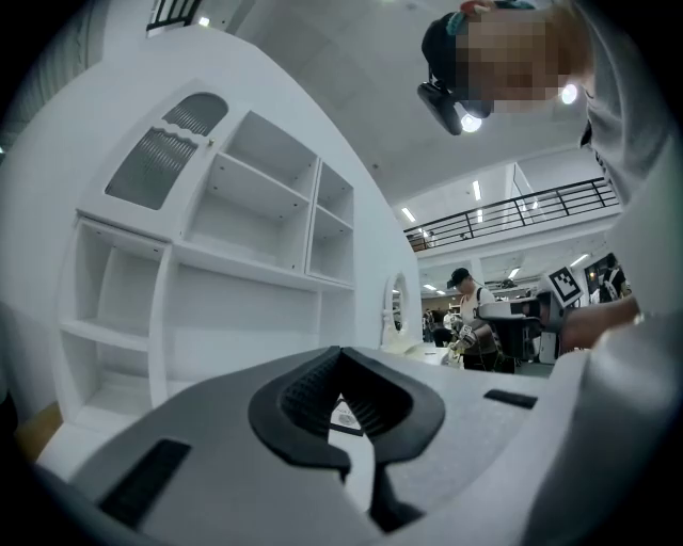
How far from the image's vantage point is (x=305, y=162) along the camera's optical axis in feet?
2.430

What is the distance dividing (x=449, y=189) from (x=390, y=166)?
194.0cm

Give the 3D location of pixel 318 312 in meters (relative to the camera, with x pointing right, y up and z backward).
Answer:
(-0.133, -0.243, -0.887)

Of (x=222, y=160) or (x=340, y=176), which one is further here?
(x=340, y=176)

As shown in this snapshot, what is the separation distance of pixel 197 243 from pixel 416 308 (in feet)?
7.409

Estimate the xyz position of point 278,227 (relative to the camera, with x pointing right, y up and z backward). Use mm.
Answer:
(-319, 211, -758)

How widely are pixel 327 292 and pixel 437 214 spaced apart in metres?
5.302

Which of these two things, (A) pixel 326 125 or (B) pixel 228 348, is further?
(A) pixel 326 125

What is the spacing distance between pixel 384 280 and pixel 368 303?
1.191ft

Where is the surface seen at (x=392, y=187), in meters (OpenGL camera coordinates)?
(1.592, 2.648, -4.688)

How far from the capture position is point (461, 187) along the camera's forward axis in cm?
384.7

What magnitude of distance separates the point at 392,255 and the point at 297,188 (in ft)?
4.159

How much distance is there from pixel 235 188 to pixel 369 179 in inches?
61.85

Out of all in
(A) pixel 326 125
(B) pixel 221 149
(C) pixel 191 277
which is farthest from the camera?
(A) pixel 326 125

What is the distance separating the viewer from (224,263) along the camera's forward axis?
42.8 cm

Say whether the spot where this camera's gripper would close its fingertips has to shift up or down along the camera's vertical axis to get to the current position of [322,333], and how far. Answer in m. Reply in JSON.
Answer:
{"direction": "down", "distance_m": 0.293}

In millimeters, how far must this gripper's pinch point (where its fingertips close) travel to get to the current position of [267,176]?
618

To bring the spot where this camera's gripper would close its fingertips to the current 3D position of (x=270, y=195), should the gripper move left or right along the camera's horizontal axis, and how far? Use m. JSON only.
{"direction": "left", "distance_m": 0.296}

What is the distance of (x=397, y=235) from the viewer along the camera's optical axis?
1995 mm

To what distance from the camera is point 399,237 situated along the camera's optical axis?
2.035 metres

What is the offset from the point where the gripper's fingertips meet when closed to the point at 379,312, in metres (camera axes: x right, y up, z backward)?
(0.309, -0.313, -1.219)

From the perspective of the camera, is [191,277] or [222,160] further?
[191,277]

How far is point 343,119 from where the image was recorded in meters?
3.121

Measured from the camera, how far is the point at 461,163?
335.3 centimetres

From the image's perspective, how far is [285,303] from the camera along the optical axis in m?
0.752

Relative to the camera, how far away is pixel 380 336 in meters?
1.289

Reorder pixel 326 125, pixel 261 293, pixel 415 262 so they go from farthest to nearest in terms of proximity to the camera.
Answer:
pixel 415 262 → pixel 326 125 → pixel 261 293
